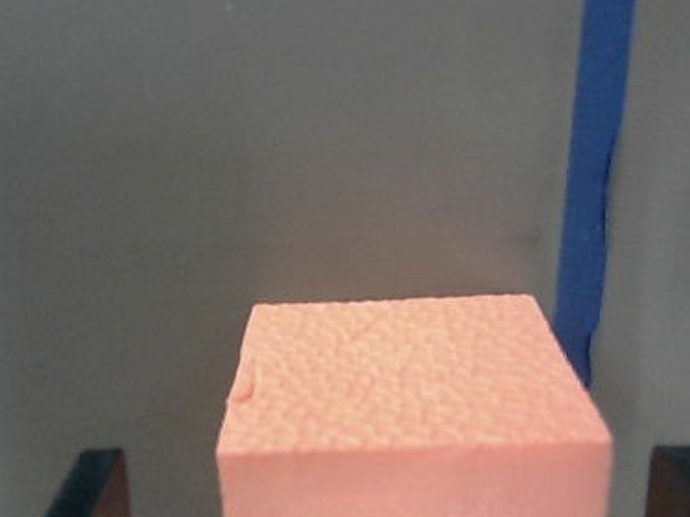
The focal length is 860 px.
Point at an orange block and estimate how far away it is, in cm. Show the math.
Position in the image: (416, 445)
Edge pixels: (224, 500), (606, 500)
Size in the image = 606 - 224 = 382 px
Real size ≈ 5.9 cm
Distance from the camera = focal length · real size / size in the image = 860 · 5.9 / 382 = 13.3 cm
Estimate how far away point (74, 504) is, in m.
0.124
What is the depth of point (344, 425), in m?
0.137
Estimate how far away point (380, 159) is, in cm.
17.6
